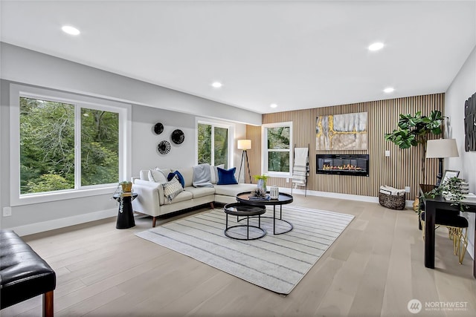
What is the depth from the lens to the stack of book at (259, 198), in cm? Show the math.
Edges: (248, 197), (270, 197)
True span across the line of sight ≈ 33.3 cm
Span in pixels = 270 - 248 = 22 px
Focal length ≈ 240 px
Distance = focal length × true span / span in pixels = 240 × 33.3 / 22 = 363.3 cm
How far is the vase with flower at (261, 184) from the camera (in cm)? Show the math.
Edges: (264, 174), (264, 192)
True span across the line of sight ≈ 29.9 cm
Span in pixels = 192 - 174 = 18 px
Distance = focal length × true span / span in pixels = 240 × 29.9 / 18 = 398.7 cm
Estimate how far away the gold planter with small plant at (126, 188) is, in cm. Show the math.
Edges: (125, 180), (125, 195)
True span across the line of sight ≈ 23.7 cm
Span in pixels = 195 - 180 = 15 px
Distance = focal length × true span / span in pixels = 240 × 23.7 / 15 = 379.2 cm
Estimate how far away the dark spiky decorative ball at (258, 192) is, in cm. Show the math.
Edges: (251, 191), (266, 194)
True span across the line of sight ≈ 23.9 cm
Span in pixels = √((266 - 251)² + (194 - 191)²) = 15 px
Distance = focal length × true span / span in pixels = 240 × 23.9 / 15 = 382.4 cm
